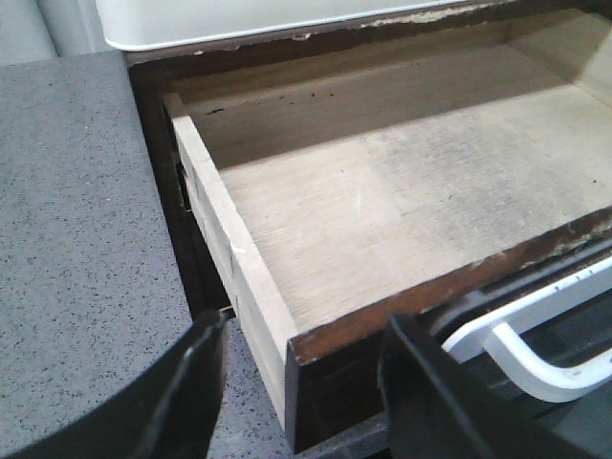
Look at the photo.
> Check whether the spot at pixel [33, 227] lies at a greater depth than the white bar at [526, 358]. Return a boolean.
true
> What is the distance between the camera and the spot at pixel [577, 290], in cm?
roughly 16.1 cm
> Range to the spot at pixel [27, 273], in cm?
roughly 39.2 cm
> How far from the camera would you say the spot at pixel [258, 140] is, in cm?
roughly 29.8 cm
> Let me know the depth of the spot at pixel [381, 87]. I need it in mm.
roughly 363 mm
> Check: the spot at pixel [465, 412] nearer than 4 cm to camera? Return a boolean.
false
